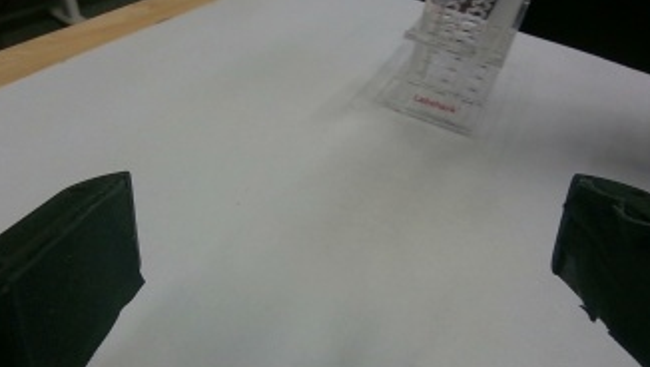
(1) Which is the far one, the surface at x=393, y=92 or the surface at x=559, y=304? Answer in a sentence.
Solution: The surface at x=393, y=92 lies farther out.
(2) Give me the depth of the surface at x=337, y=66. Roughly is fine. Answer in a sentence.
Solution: The depth is 44 cm.
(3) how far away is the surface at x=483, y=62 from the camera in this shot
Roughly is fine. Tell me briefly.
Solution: Roughly 35 cm.
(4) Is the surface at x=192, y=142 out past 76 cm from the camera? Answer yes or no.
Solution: no
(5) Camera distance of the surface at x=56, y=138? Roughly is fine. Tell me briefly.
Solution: Close to 32 cm.
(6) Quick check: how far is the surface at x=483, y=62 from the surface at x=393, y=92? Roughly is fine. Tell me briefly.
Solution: About 9 cm apart.
